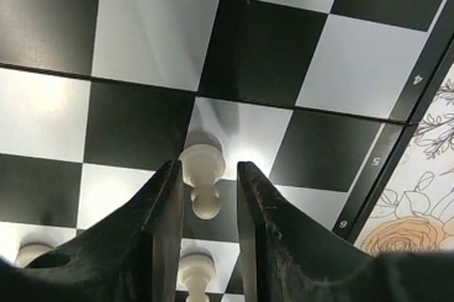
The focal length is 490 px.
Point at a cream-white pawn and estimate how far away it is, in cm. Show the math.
Location: (202, 160)
Opposite edges: (199, 145), (213, 217)
Span in the image = sqrt((213 - 199)**2 + (217 - 145)**2) = 73 px
Actual span ~ 2.3 cm
Distance = focal length * actual span / span in the image = 490 * 2.3 / 73 = 15.4 cm
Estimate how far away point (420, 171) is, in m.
0.196
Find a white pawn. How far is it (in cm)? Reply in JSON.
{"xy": [198, 268], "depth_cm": 18.7}
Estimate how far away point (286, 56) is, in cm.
14.3
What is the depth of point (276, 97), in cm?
15.1
